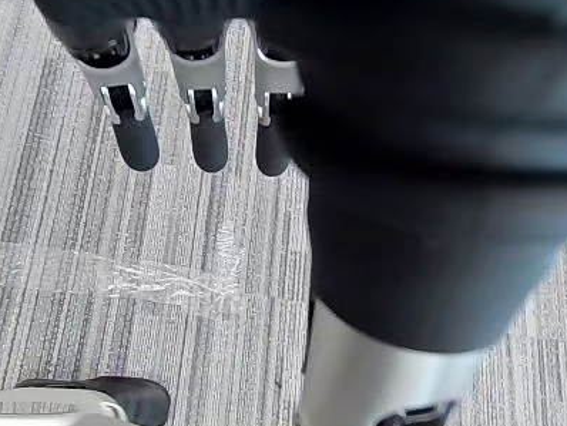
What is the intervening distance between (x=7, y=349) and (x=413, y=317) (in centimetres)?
58.0

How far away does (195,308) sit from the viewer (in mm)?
576

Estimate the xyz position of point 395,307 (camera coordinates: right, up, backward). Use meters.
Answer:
(0.016, -0.014, -0.063)

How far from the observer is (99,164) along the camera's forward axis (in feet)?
1.972

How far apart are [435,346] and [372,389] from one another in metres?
0.016

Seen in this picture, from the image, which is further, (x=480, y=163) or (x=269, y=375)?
(x=269, y=375)

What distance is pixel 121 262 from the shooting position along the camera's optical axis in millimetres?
570

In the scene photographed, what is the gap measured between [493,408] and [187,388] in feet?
1.556

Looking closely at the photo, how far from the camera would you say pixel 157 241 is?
0.593 m

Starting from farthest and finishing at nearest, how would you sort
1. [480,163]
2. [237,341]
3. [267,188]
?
[267,188], [237,341], [480,163]

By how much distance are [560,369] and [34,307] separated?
0.818 meters

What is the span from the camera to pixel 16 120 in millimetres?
584

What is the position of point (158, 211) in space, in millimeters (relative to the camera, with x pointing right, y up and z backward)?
(-178, 2, -605)

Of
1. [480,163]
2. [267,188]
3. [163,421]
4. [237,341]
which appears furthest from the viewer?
[267,188]

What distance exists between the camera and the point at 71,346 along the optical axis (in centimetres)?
51.9

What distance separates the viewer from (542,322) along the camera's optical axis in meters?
0.748

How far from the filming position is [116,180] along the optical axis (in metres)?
0.602

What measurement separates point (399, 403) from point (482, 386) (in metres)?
0.703

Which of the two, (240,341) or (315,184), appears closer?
(315,184)

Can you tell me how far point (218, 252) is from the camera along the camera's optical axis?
613mm

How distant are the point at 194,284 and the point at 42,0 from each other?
54.7 cm

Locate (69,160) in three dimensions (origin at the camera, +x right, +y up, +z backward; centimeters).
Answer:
(-29.8, 7.3, -59.0)
